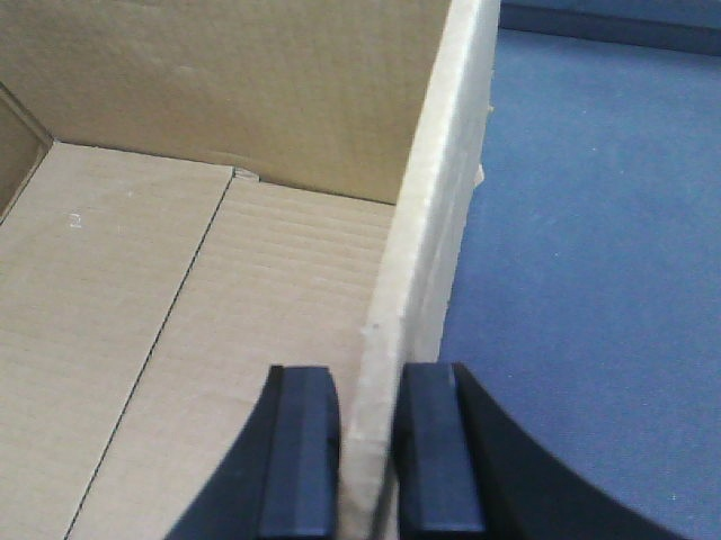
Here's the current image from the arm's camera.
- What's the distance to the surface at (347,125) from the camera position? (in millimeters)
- Somewhere near 292mm.
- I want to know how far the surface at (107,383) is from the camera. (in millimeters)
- Close to 308mm.
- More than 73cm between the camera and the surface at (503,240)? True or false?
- false
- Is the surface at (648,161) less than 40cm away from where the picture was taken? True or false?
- false
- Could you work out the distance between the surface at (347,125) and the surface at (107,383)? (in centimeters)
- Approximately 19.2cm.
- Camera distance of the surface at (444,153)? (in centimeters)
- Around 11.7cm.
